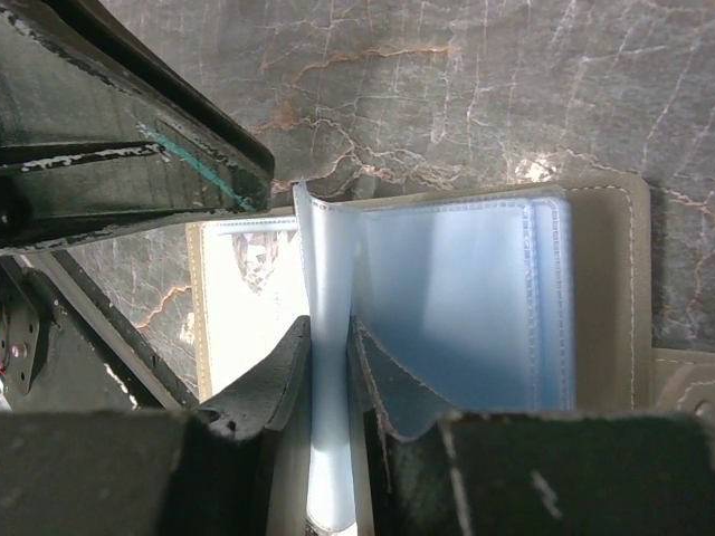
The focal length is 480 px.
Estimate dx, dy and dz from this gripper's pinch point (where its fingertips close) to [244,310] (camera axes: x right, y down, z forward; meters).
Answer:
(-0.034, -0.002, 0.029)

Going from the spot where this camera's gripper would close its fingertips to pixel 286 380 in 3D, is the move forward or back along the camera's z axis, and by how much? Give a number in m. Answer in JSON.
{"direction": "back", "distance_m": 0.058}

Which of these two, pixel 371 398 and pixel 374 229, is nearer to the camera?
pixel 371 398

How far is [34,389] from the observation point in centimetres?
32.4

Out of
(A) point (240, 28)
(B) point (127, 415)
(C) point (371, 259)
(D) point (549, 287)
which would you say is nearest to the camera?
(B) point (127, 415)

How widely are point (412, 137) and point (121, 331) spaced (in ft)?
0.693

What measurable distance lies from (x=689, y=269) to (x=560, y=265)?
2.9 centimetres

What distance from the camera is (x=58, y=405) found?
30.3 centimetres

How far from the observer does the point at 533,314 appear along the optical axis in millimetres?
117

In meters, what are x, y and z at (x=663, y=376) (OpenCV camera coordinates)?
(0.071, 0.025, 0.114)

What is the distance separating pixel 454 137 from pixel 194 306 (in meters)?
0.124

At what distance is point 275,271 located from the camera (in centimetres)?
16.7

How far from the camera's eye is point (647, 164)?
0.116 meters

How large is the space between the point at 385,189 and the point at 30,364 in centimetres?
29.3

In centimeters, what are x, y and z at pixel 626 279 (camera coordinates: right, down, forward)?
(6.4, 0.3, 11.8)

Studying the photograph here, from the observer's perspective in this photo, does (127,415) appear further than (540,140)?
No

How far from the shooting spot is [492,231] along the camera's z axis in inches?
4.77

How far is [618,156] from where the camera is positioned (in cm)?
12.0

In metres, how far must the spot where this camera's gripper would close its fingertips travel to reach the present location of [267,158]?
0.060

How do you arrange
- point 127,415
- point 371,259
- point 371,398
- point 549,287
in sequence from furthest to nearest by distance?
1. point 371,259
2. point 549,287
3. point 371,398
4. point 127,415

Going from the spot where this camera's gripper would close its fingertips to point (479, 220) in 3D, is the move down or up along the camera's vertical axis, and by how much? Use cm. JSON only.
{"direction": "up", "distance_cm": 3.0}

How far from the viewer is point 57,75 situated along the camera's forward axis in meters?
0.117

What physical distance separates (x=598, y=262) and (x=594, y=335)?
18mm

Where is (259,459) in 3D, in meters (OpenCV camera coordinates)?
(-0.010, 0.019, 0.048)

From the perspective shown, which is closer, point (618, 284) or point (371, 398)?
point (371, 398)

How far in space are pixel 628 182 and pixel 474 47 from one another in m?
0.057

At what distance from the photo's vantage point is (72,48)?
111 millimetres
